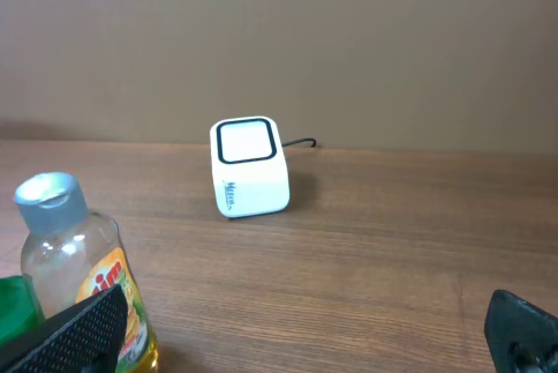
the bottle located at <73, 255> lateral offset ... left 135 mm
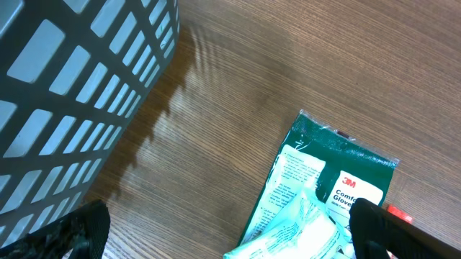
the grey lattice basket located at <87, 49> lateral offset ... left 74 mm
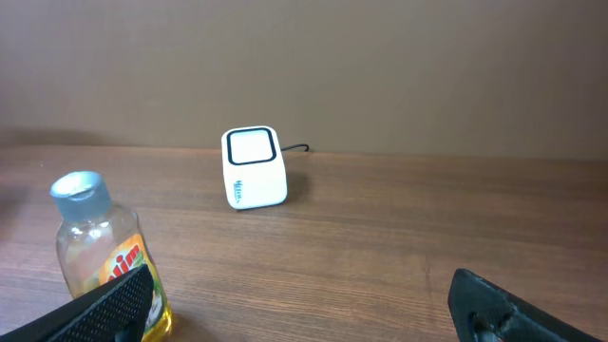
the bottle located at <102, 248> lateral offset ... left 139 mm
